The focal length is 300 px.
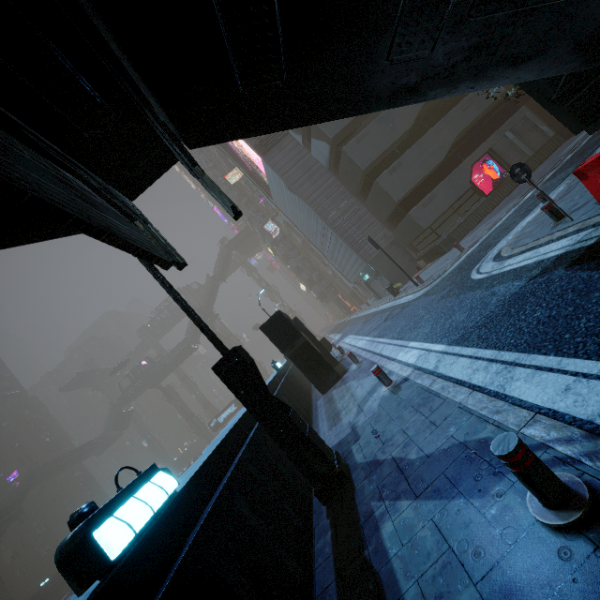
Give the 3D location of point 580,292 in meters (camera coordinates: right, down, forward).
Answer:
(4.16, -0.12, 4.45)

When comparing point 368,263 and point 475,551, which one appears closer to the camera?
point 475,551

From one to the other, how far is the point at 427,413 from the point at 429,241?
17939 millimetres

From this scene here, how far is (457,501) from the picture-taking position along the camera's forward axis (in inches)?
122

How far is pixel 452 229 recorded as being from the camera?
18.8 metres

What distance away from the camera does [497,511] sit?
2676 millimetres

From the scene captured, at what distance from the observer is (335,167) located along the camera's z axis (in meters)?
23.5

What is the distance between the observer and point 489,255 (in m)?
10.4

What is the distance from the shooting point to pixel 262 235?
5488 centimetres

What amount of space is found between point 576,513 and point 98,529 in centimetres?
356

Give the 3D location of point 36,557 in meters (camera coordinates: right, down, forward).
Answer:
(-39.94, 38.95, 45.41)

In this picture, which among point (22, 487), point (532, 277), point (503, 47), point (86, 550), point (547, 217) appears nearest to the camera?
point (86, 550)

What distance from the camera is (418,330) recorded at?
9500mm

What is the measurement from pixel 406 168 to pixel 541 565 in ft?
67.9

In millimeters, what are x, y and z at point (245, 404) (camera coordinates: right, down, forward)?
(-961, 1832, 5258)

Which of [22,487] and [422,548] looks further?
[22,487]

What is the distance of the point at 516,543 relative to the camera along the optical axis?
2350mm

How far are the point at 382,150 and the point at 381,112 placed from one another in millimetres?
3919

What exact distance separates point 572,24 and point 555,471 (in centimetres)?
477

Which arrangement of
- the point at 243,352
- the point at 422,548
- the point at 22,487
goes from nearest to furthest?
the point at 422,548, the point at 243,352, the point at 22,487

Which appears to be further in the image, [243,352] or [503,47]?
[243,352]

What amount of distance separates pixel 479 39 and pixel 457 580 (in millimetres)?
5365

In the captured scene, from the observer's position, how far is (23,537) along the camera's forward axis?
151ft
